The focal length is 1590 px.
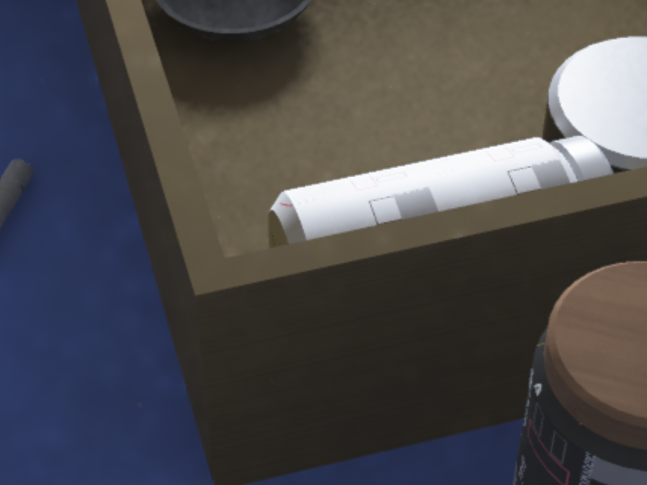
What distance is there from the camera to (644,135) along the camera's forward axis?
69.0cm

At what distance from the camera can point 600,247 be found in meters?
0.57

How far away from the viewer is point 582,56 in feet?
2.37

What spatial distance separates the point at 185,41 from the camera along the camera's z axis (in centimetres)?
78.5

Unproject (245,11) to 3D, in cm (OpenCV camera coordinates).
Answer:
(-3.9, -11.4, 79.3)

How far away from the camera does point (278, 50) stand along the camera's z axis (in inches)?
30.70

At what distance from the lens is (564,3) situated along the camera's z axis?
801mm

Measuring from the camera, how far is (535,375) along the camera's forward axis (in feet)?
1.64

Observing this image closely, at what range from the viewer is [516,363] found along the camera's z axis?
0.61 meters

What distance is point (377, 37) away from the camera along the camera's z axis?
2.578 feet
